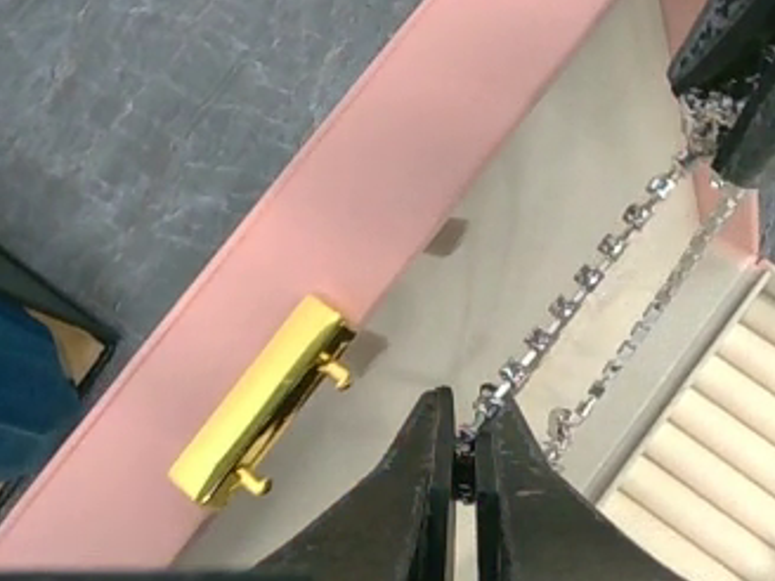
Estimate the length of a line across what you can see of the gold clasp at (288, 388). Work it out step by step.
Actual span ≈ 3.2 cm
Edges: (198, 505), (343, 318)
Apparent span = √((343 − 198)² + (505 − 318)²) = 237 px
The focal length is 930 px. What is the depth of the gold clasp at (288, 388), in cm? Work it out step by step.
Depth = focal length × actual span / apparent span = 930 × 3.2 / 237 = 12.6 cm
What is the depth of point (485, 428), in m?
0.12
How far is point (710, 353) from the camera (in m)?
0.29
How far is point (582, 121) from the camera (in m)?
0.20
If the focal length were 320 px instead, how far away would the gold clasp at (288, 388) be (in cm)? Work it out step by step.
Depth = focal length × actual span / apparent span = 320 × 3.2 / 237 = 4.3 cm
